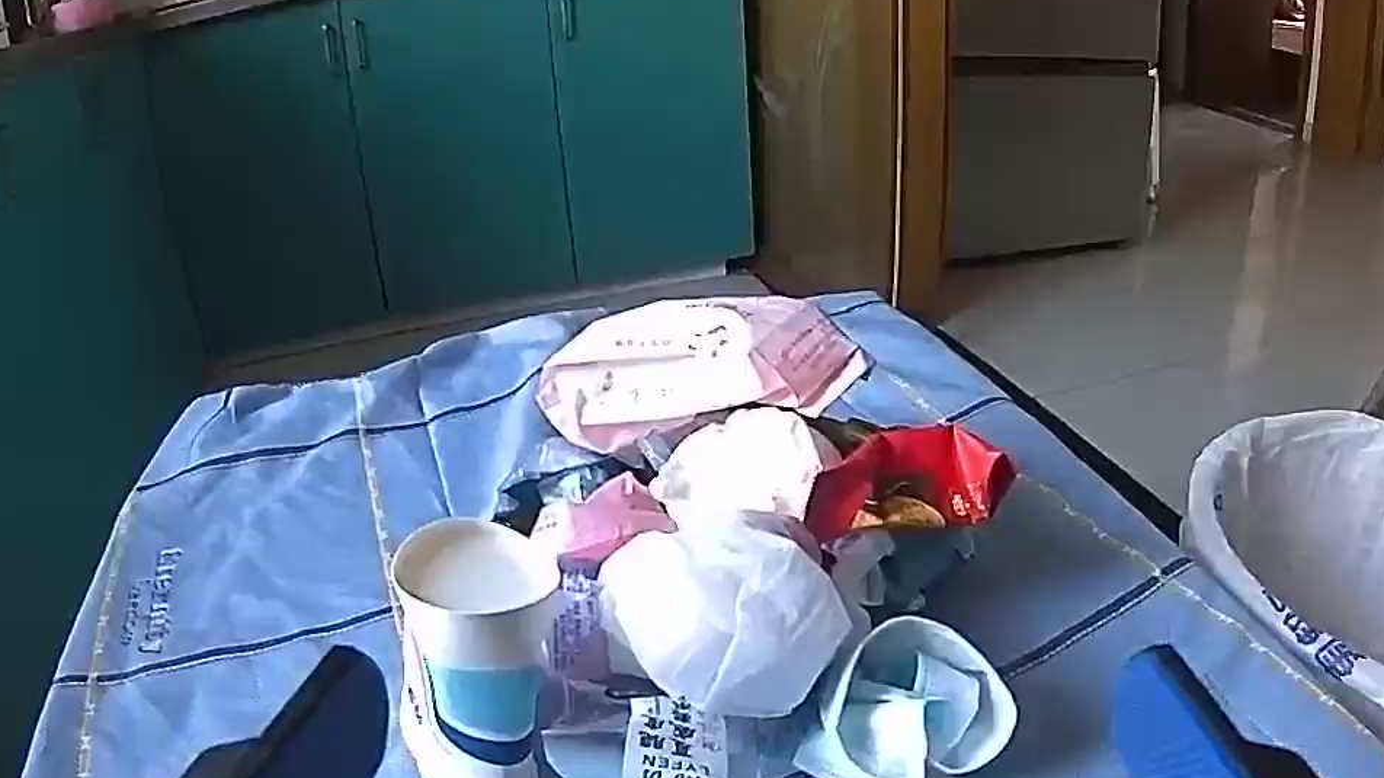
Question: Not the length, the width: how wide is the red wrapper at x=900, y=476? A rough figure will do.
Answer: 37 millimetres.

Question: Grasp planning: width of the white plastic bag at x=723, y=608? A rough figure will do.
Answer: 73 millimetres.

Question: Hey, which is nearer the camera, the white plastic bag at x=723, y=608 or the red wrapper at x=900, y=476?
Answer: The white plastic bag.

